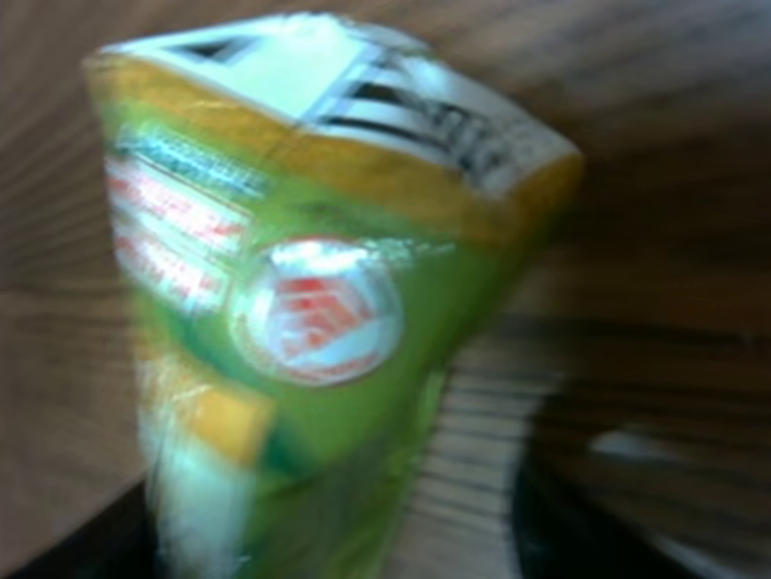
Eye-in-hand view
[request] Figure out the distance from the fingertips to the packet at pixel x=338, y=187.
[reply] About 6.3 cm.
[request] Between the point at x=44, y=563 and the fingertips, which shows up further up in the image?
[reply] The fingertips.
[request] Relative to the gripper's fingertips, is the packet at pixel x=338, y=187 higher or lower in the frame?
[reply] Higher.
